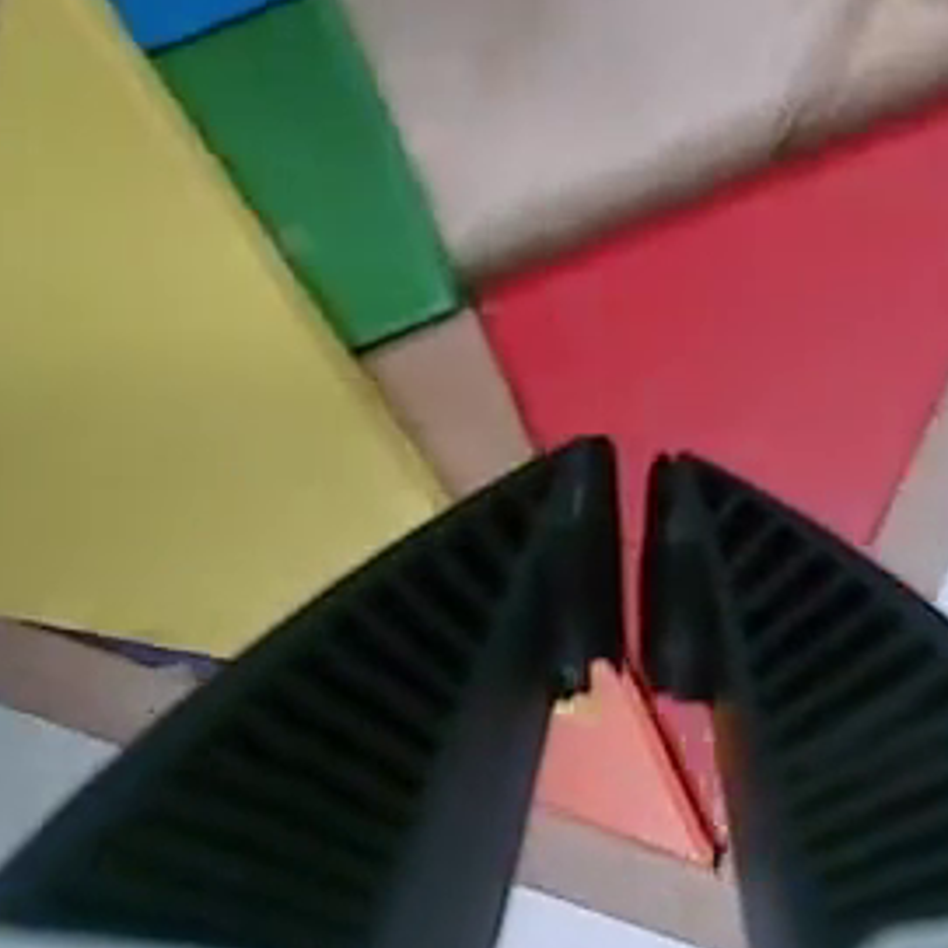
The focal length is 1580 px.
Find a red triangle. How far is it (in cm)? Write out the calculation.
Pixel: (778, 327)
Endpoints: (779, 164), (904, 469)
Apparent size = sqrt((904 - 779)^2 + (469 - 164)^2) = 330 px
Physical size ≈ 3.9 cm
Depth = focal length * physical size / apparent size = 1580 * 3.9 / 330 = 18.7 cm
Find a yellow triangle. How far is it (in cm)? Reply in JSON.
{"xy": [162, 460], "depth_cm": 18.0}
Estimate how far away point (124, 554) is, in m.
0.182
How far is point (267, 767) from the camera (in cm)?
9.4
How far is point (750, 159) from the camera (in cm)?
18.4
